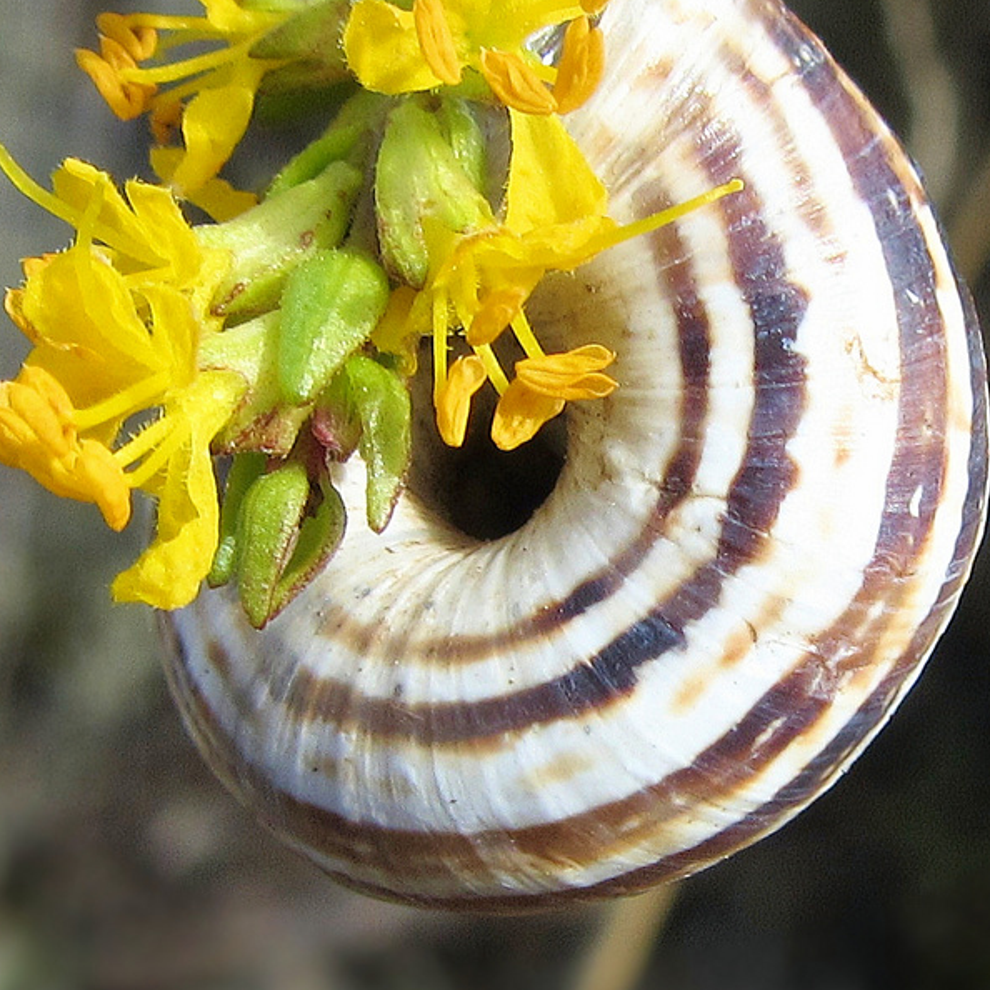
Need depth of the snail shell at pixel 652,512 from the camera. Roughly 1.3 in.
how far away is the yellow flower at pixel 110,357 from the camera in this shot Roughly 1.3 in.
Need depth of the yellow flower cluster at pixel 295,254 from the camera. Roughly 1.4 in.
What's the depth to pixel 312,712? Roughly 1.4 in.
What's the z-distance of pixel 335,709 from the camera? Roughly 1.4 in.
